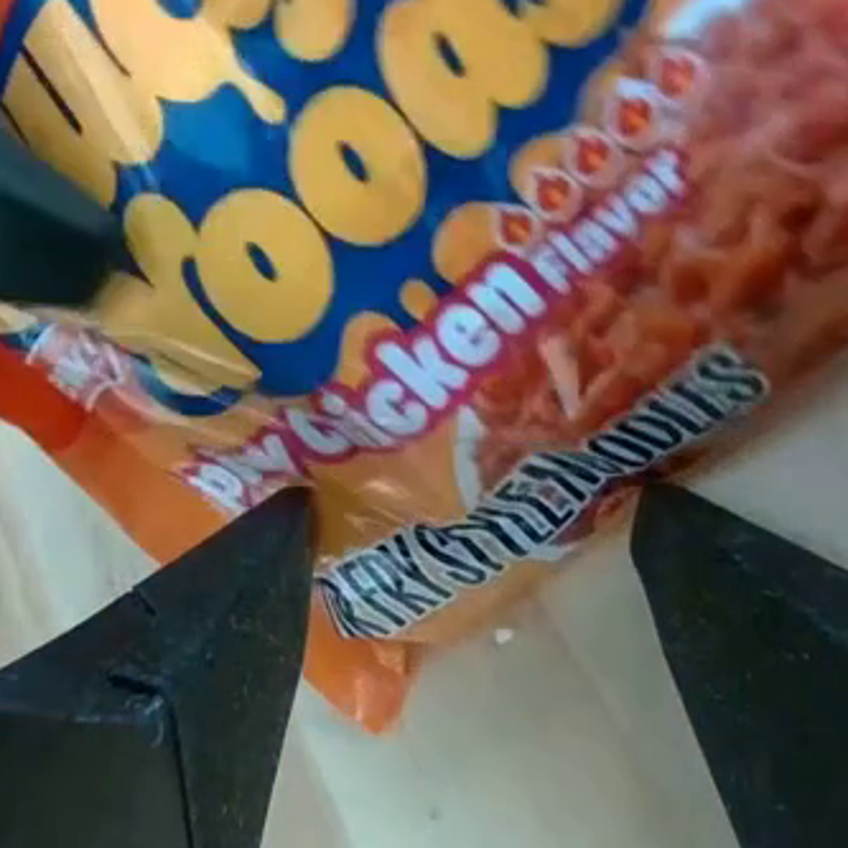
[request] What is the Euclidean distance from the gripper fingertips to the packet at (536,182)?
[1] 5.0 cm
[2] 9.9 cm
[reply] [1]
